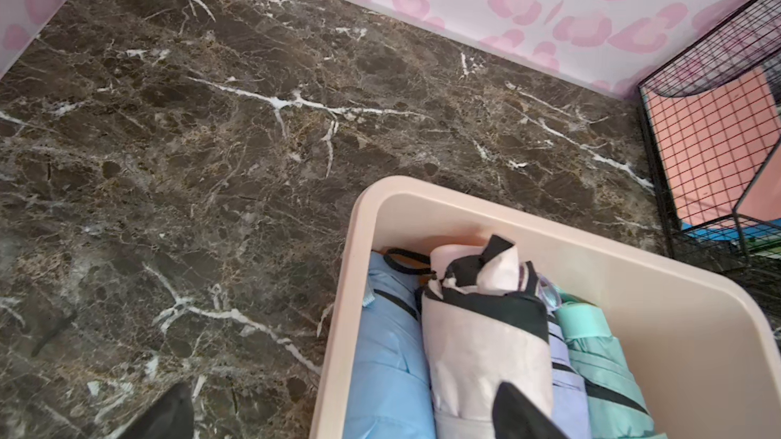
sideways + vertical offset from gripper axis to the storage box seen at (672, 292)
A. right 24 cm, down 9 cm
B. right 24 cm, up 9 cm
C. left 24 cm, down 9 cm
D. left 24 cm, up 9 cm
A
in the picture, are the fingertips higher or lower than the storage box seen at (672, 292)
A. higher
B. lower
B
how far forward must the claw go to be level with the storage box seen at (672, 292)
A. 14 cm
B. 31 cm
A
